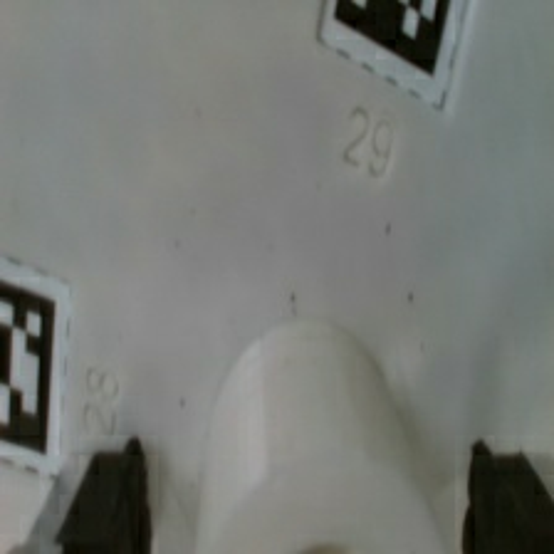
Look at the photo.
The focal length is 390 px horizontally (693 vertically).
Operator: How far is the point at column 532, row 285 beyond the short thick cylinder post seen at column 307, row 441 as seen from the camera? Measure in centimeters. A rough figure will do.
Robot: 2 centimetres
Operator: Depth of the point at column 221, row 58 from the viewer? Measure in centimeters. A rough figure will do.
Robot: 7 centimetres
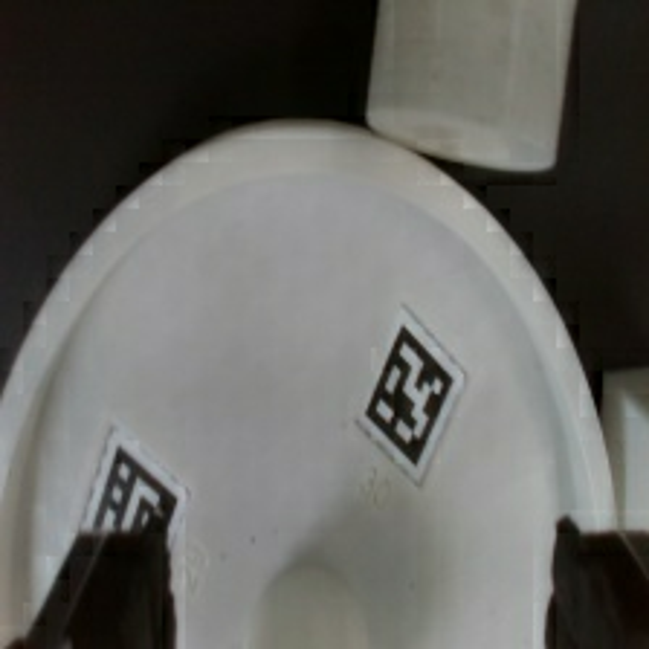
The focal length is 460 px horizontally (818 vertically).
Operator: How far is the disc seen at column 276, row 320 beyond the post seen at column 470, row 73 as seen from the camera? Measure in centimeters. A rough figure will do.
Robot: 5 centimetres
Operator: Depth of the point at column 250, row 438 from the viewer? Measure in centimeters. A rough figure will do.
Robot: 14 centimetres
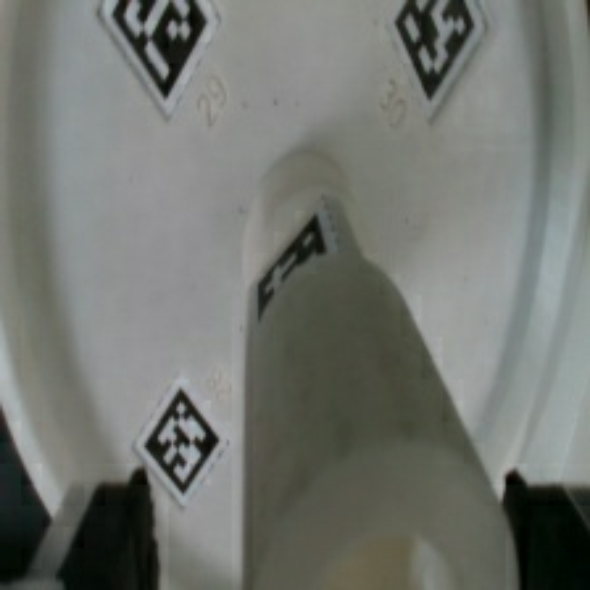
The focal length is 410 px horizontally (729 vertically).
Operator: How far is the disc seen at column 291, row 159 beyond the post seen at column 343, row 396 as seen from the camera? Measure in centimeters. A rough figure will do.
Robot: 8 centimetres
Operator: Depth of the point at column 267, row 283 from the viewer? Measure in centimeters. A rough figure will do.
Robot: 11 centimetres
